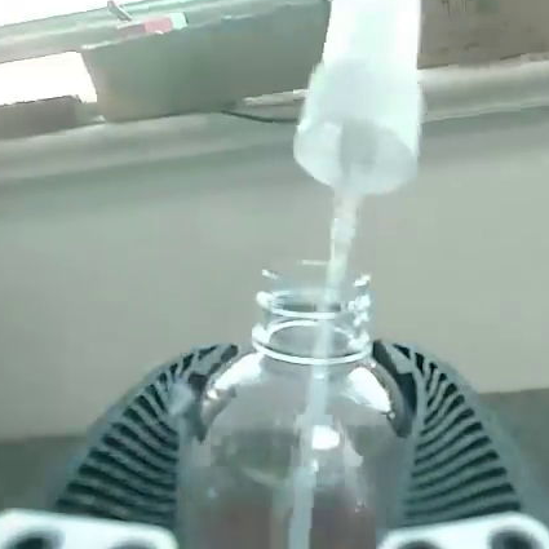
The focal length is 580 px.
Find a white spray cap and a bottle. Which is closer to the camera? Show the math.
White spray cap: at (367, 83), depth ≈ 11.9 cm
Bottle: at (240, 457), depth ≈ 9.7 cm
Compare the depths: 9.7 < 11.9
Closer to the camera: bottle
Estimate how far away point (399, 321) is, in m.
0.49
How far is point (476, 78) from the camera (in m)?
0.41
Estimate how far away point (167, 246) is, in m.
0.48
